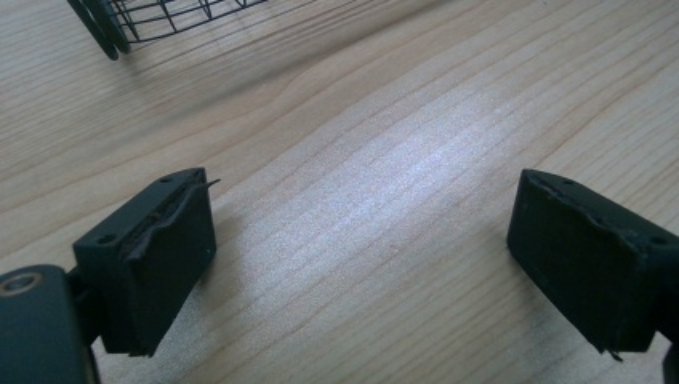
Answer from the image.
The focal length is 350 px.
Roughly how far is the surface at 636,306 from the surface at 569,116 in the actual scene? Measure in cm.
8.3
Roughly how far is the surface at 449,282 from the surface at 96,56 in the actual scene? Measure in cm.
14.6
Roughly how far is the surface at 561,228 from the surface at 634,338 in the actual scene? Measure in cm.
2.2
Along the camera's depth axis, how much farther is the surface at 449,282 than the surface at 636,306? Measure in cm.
3.9
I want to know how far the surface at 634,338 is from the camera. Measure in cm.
6.1
